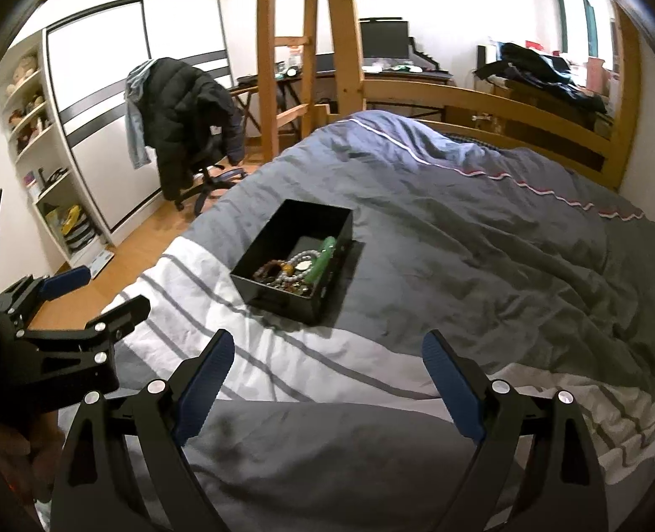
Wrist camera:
Q: The spot at 246,94 and the box seen at 294,262: distance?
A: 2.279 meters
Q: distance camera the box seen at 294,262
A: 0.406 meters
Q: What's the depth of the spot at 246,94 in this frame?
A: 1.915 meters
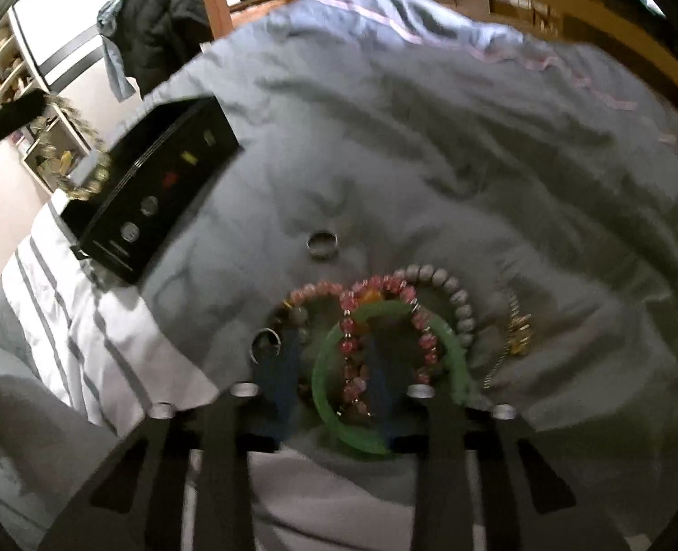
Q: The spot at 297,267 and the spot at 532,312: distance?
A: 0.139 meters
Q: distance camera the spot at 532,312
A: 0.124 meters
Q: What's the depth of the spot at 375,123 in this frame?
A: 0.199 meters
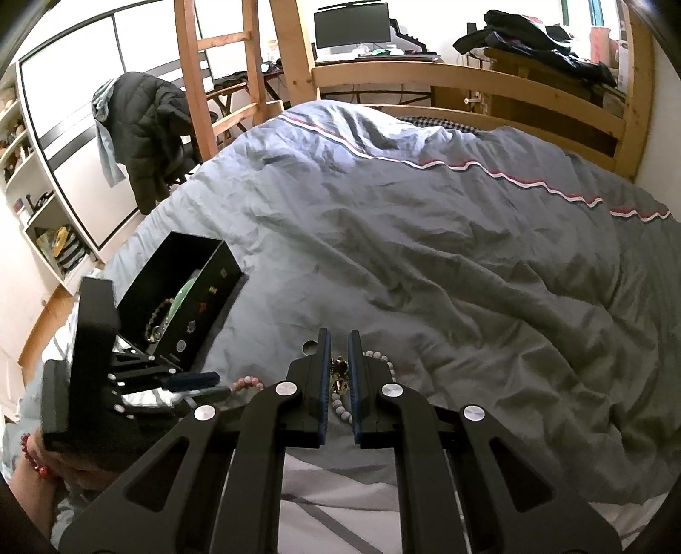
Q: The pink beads seen at 249,382 and the black jacket seen at 144,127: distance?
A: 1.383 meters
Q: distance camera the spot at 530,434
A: 0.143 meters
Q: What's the depth of the pink beads seen at 249,382 in this frame?
A: 0.242 meters
